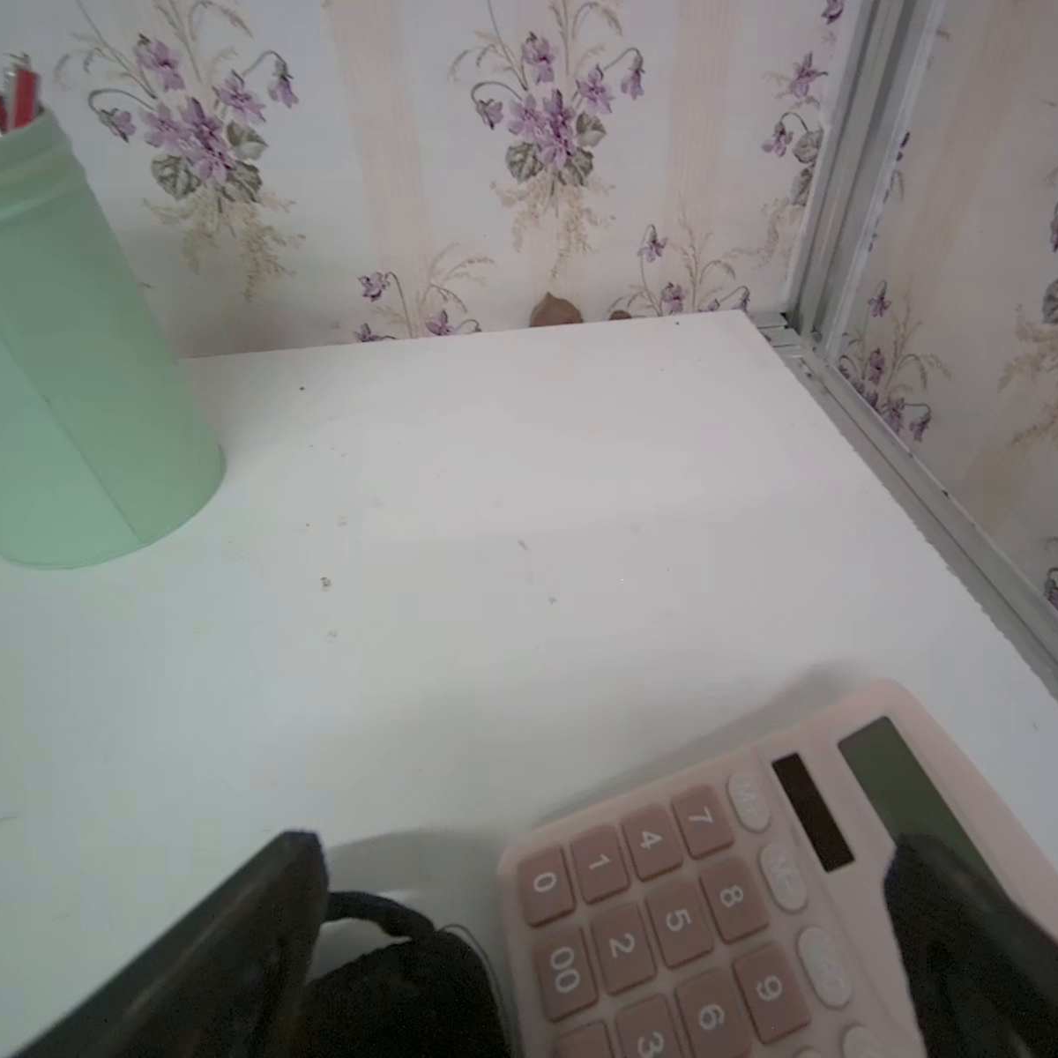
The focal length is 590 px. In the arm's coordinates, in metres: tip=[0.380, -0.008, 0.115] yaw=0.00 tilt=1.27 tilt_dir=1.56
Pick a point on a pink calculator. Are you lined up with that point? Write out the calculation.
Pink calculator: at (704, 897)
Spot straight below the gripper: (588, 998)
Gap right in the picture ≈ 0.033 m
Gap up in the picture ≈ 0.022 m
Picture right, in the arm's axes = (cos(yaw), sin(yaw)) = (cos(0.00), sin(0.00)) = (1.000, 0.000)
Picture up, in the arm's axes = (-sin(yaw), cos(yaw)) = (0.000, 1.000)
Move = gap right * picture right + gap up * picture up = 0.033 * (1.000, 0.000) + 0.022 * (0.000, 1.000) = (0.033, 0.022) m
Goal = tip + move = (0.380, -0.008) + (0.033, 0.022) = (0.413, 0.014) m
Distance to move = sqrt(0.033^2 + 0.022^2) = 0.040 m
Lined up (within 0.02 m)? 0.040 >= 0.02, so no
